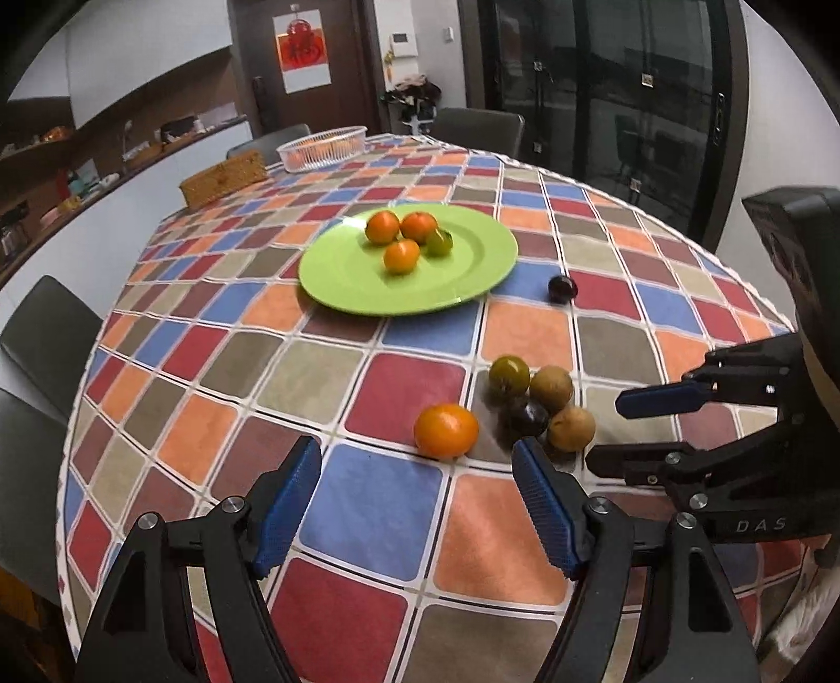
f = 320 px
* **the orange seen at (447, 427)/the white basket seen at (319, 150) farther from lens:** The white basket
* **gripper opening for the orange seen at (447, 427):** 1.4 in
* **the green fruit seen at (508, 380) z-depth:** 7.3 in
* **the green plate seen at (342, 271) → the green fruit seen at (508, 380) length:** 8.2 in
